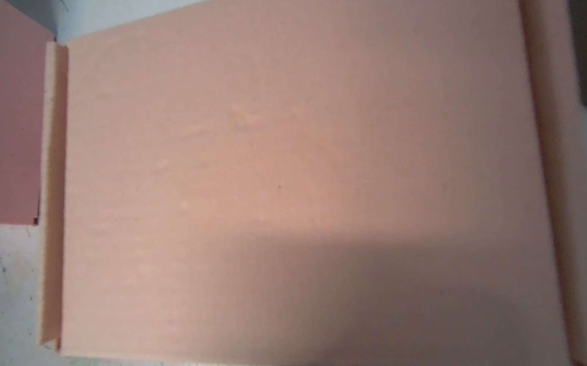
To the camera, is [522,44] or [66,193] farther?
[66,193]

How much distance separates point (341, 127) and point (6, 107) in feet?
0.560

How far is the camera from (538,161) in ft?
0.205

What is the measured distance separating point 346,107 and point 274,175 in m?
0.029

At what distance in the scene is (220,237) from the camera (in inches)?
3.01

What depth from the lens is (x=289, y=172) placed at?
7.6cm

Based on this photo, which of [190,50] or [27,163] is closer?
[190,50]

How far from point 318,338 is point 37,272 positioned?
171 millimetres

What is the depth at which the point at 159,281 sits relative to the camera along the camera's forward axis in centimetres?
7.9

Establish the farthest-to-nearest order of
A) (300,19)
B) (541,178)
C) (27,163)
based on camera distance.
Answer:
1. (27,163)
2. (300,19)
3. (541,178)

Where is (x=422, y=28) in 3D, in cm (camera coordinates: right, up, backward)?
(3.7, 4.1, -7.4)

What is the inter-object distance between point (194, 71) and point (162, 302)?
72 mm

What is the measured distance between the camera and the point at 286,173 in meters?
0.076

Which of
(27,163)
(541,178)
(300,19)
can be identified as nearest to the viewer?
(541,178)

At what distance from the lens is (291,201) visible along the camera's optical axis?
74 millimetres

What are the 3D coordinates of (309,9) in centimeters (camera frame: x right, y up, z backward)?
(0.5, 5.1, -8.3)

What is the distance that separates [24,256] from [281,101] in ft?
0.581

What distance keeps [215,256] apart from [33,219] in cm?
13.8

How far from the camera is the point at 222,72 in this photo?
8.6cm

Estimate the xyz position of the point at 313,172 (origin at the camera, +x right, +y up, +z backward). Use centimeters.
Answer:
(0.6, 0.3, -7.4)

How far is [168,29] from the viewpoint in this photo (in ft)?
0.308

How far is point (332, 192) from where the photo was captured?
72mm

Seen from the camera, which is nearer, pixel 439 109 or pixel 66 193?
pixel 439 109
